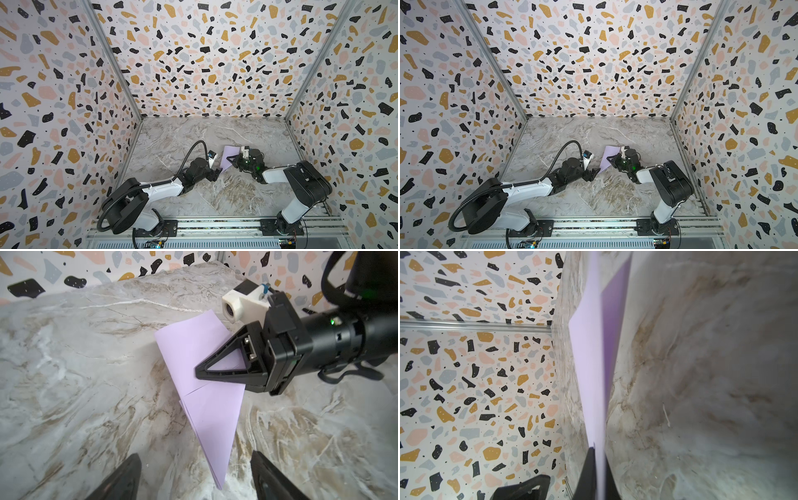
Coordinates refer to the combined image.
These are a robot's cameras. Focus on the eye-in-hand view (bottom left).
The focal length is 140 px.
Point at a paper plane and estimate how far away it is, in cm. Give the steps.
Location: (206, 419)
Opposite edges: (184, 411), (244, 388)
Size in pixels = sqrt((244 - 184)^2 + (411 - 388)^2) = 64 px
Actual size ≈ 7.5 cm
Depth = focal length * actual size / size in pixels = 140 * 7.5 / 64 = 16.4 cm
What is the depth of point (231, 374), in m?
0.157
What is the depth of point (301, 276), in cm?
48.1
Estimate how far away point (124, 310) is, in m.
0.339
